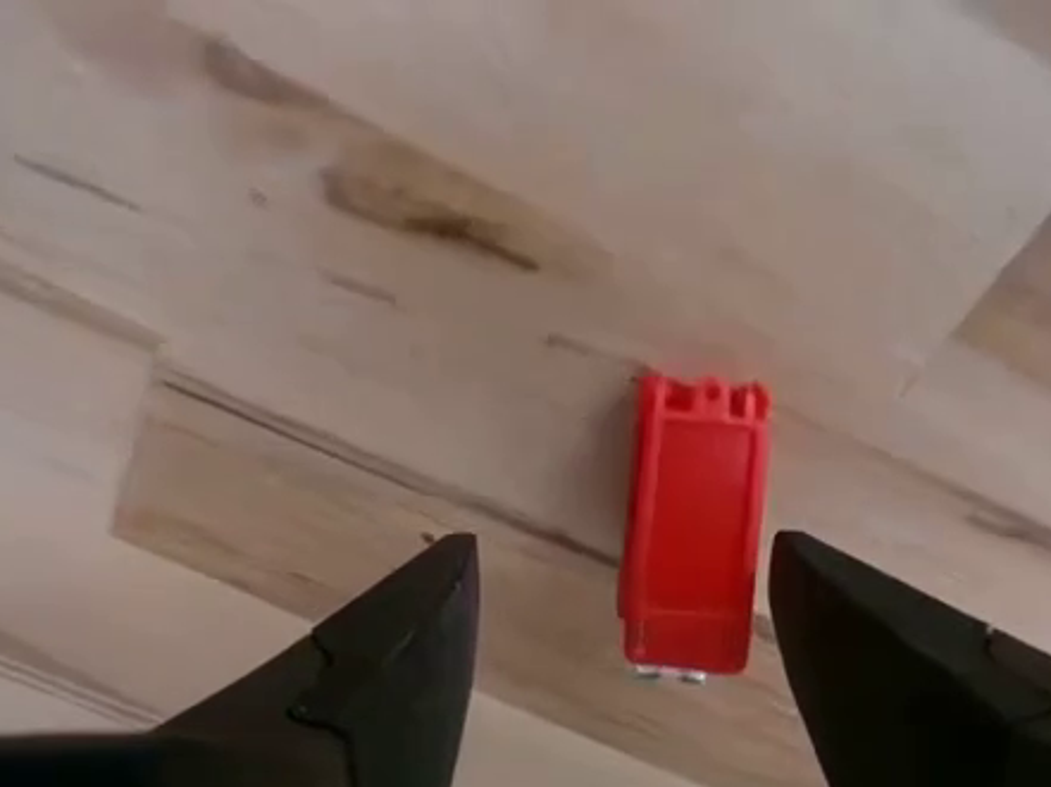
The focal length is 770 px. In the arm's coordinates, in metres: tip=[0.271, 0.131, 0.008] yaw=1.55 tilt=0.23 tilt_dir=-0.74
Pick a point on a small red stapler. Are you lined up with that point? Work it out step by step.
Small red stapler: at (694, 525)
Spot straight below the gripper: (639, 547)
Error right in the picture ~ 0.007 m
Error up in the picture ~ 0.003 m
Picture right, in the arm's axes = (cos(yaw), sin(yaw)) = (cos(1.55), sin(1.55)) = (0.021, 1.000)
Picture up, in the arm's axes = (-sin(yaw), cos(yaw)) = (-1.000, 0.021)
Move = error right * picture right + error up * picture up = 0.007 * (0.021, 1.000) + 0.003 * (-1.000, 0.021) = (-0.003, 0.007) m
Target = tip + move = (0.271, 0.131) + (-0.003, 0.007) = (0.268, 0.138) m
Distance to move = sqrt((-0.003)**2 + 0.007**2) = 0.008 m
Lined up (within 0.02 m)? 0.008 < 0.02, so yes
